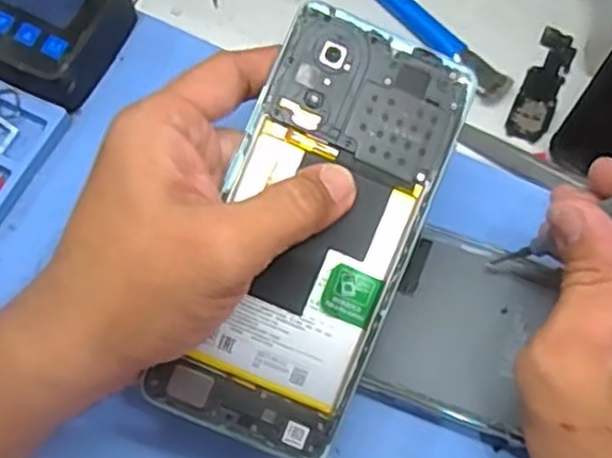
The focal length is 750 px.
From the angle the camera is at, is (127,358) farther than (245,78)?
No

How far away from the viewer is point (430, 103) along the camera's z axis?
0.965 ft

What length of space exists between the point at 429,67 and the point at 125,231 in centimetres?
13.5

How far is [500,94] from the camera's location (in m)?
0.39

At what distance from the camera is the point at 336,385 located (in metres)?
0.28

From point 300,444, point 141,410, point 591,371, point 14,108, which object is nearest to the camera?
point 591,371

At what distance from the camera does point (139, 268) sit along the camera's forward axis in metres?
0.24

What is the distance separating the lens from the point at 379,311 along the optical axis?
285mm

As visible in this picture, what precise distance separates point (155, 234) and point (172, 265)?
0.01 meters

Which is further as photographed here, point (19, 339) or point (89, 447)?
point (89, 447)

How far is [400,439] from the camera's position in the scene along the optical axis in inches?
12.30

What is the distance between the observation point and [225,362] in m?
0.28

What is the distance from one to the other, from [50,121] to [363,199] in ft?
0.54

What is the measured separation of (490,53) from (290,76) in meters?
0.16

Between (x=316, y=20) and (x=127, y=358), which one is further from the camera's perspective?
(x=316, y=20)

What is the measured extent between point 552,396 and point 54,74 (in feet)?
0.83

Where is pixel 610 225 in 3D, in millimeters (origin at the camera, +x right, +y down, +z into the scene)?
(105, -1, 264)

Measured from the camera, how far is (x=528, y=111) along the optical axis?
0.39 m

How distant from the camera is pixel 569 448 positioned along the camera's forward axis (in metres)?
0.24

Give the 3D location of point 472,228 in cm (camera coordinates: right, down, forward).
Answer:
(7.8, 0.0, 35.4)

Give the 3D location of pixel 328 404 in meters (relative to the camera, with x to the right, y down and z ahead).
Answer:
(0.009, 0.066, 0.280)

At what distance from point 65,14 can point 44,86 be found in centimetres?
3.7

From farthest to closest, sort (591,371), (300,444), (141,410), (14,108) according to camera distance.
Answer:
(14,108), (141,410), (300,444), (591,371)
